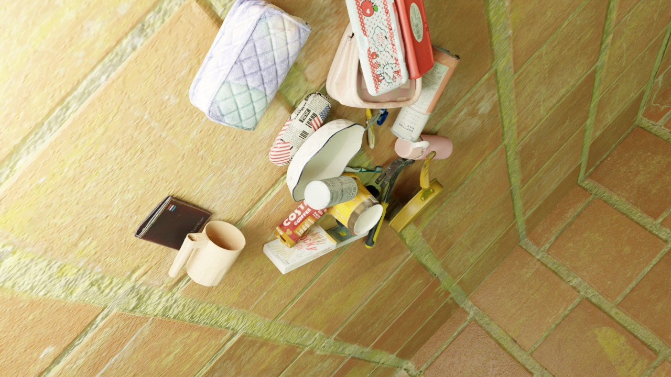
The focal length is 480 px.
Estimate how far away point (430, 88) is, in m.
1.061
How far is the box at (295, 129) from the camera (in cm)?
91.9
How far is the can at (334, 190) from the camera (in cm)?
100.0
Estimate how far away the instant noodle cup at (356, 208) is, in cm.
115.0
